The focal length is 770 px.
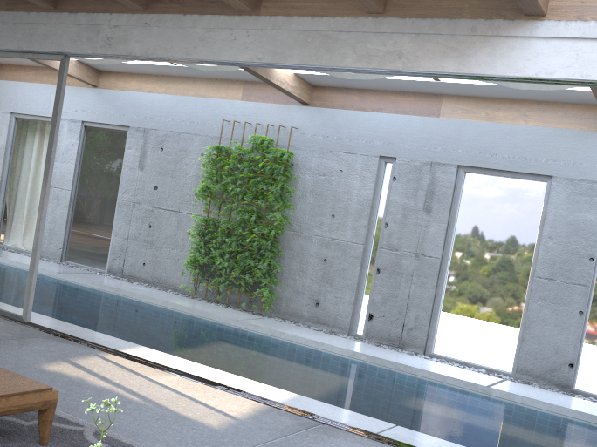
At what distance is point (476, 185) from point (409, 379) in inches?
108

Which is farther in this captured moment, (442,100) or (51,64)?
(442,100)

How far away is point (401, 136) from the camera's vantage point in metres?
10.3

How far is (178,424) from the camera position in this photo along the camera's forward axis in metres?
5.25

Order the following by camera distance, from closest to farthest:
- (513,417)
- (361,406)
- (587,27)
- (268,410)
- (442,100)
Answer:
1. (587,27)
2. (268,410)
3. (361,406)
4. (513,417)
5. (442,100)

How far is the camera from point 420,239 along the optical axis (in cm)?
1012

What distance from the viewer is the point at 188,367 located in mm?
7043

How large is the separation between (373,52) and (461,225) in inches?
178

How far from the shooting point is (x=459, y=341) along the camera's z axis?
9836 mm

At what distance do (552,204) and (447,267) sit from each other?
151 centimetres

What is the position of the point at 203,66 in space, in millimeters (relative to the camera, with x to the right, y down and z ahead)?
(-1295, -2142, 10607)

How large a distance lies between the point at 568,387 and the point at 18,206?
6502mm

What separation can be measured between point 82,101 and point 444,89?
21.4ft

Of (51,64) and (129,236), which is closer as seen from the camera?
(51,64)

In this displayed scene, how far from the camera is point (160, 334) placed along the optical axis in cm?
873

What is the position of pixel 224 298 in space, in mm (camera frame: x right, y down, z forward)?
(-1109, 1128, 11564)

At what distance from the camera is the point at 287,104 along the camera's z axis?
11.3 meters

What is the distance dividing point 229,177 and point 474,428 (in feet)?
18.9

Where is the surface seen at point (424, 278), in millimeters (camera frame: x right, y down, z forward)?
(1628, 713, 10047)

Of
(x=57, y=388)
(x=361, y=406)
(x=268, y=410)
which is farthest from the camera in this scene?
(x=361, y=406)

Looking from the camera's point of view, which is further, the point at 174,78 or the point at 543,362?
the point at 174,78

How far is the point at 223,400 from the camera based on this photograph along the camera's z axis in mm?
6092

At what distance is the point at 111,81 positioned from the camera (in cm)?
1313
